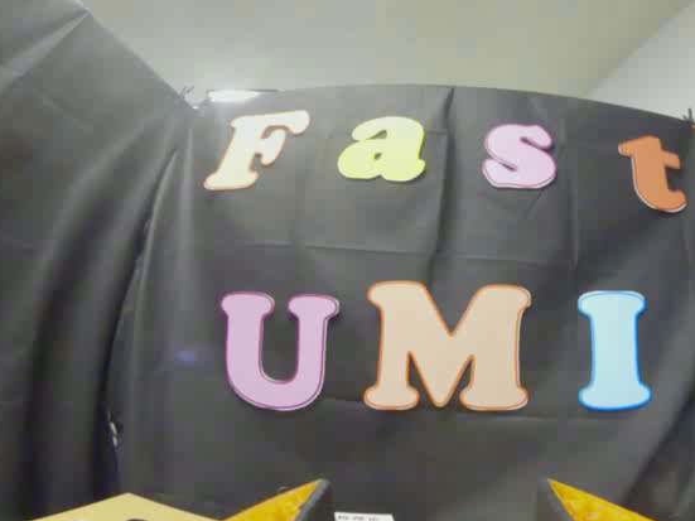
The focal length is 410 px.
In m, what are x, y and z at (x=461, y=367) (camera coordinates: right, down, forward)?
(0.273, 0.299, 0.950)

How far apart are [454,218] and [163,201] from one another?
3.285 feet

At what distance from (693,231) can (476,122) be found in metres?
0.800

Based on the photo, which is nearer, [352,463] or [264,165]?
[352,463]

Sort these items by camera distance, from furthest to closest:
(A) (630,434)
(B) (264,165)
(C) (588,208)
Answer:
(B) (264,165) > (C) (588,208) > (A) (630,434)

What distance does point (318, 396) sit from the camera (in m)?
0.987

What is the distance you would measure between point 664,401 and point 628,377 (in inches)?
5.36

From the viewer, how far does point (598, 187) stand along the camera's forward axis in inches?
41.68

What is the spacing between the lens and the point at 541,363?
920mm

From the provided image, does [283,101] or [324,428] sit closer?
[324,428]

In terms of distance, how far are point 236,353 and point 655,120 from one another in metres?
1.652

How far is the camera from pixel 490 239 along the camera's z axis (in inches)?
42.14

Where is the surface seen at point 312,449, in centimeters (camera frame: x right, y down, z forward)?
(-11.0, 52.6, 92.8)

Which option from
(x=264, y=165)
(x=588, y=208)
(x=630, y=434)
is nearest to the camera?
(x=630, y=434)

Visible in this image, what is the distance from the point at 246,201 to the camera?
4.345 feet

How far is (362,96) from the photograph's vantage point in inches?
54.21

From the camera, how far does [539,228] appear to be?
3.450ft

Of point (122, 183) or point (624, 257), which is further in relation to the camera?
point (122, 183)

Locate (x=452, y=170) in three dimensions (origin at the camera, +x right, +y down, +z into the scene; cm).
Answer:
(29.3, -31.0, 117.1)

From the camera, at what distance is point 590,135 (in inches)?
44.67

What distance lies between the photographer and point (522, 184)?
43.60 inches

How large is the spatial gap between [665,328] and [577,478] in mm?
544

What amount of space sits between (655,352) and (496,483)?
0.599m
